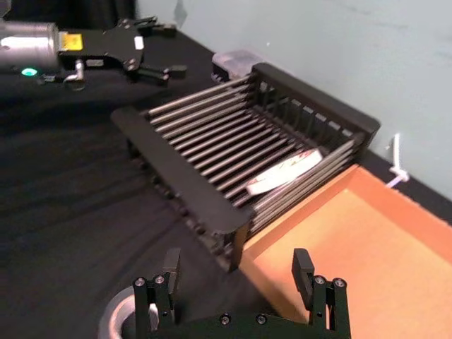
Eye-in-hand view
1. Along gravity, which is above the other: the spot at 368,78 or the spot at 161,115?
the spot at 368,78
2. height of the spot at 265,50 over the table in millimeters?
approximately 61 millimetres
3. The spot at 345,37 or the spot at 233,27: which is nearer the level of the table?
the spot at 233,27
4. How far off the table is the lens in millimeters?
approximately 276 millimetres
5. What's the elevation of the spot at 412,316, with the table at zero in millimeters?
approximately 0 millimetres
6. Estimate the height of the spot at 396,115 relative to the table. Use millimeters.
approximately 65 millimetres
